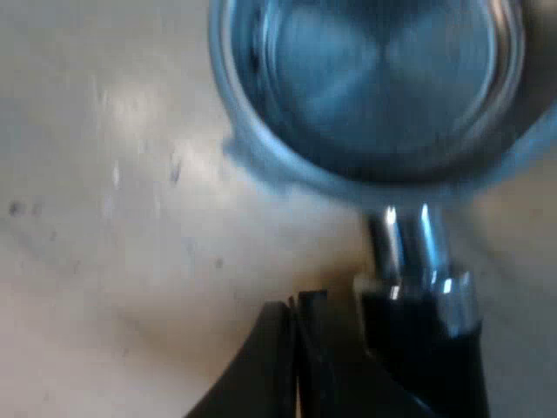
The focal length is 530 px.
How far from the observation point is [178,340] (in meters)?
0.145

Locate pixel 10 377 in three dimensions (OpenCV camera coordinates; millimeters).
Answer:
(-82, 48, 160)

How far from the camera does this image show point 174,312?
143 mm

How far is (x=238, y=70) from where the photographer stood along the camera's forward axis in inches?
4.90

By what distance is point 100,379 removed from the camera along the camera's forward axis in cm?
15.3

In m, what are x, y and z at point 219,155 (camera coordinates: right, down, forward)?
(-0.016, -0.016, 0.131)

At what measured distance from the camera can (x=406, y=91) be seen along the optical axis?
0.408ft

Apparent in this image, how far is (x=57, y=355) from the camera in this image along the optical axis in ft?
0.508

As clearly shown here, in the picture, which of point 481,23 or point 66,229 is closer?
point 481,23

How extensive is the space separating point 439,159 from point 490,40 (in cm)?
2.7

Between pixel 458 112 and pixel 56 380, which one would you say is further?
pixel 56 380

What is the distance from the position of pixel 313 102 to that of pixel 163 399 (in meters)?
0.092

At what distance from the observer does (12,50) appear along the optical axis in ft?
0.450

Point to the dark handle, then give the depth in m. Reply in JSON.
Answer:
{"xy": [426, 349], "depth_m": 0.112}

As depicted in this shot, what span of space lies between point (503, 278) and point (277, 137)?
6.2cm

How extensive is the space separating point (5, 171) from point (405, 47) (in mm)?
109

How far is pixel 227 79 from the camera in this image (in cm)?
12.6
